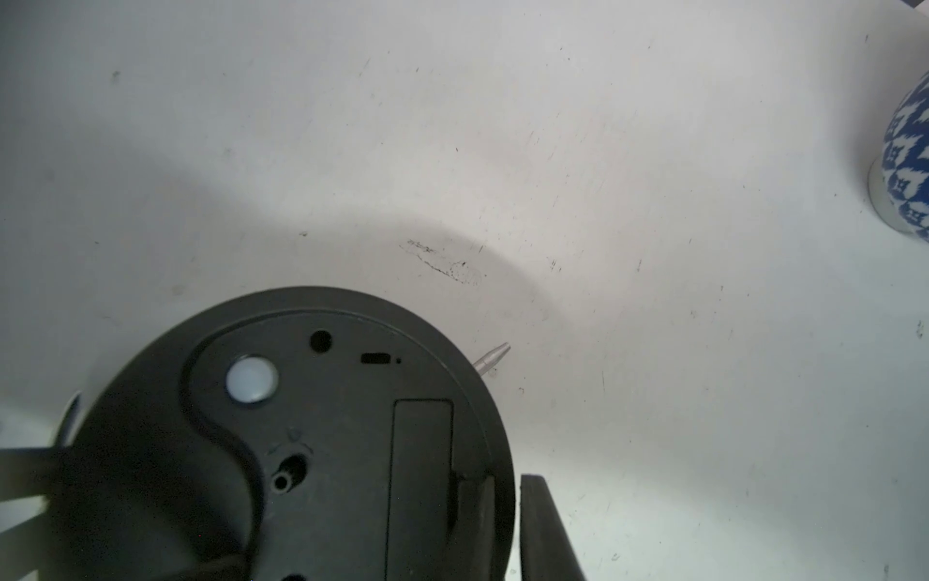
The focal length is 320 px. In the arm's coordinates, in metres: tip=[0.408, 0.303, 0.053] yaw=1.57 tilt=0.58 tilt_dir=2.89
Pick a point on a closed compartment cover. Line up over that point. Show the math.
Closed compartment cover: at (423, 478)
Going straight down, the gripper lands at: (461, 435)
Error right in the image: about -0.016 m
Error up in the image: about 0.001 m
Image right, in the arm's axes = (cos(yaw), sin(yaw)) = (cos(1.57), sin(1.57)) = (0.001, 1.000)
Image up, in the arm's axes = (-sin(yaw), cos(yaw)) = (-1.000, 0.001)
Move = error right * image right + error up * image up = -0.016 * (0.001, 1.000) + 0.001 * (-1.000, 0.001) = (-0.001, -0.016) m
New position = tip + move = (0.408, 0.303) + (-0.001, -0.016) = (0.407, 0.287) m
Distance to move = sqrt((-0.001)^2 + (-0.016)^2) = 0.016 m
Already lined up (within 0.02 m)? 0.016 < 0.02, so yes
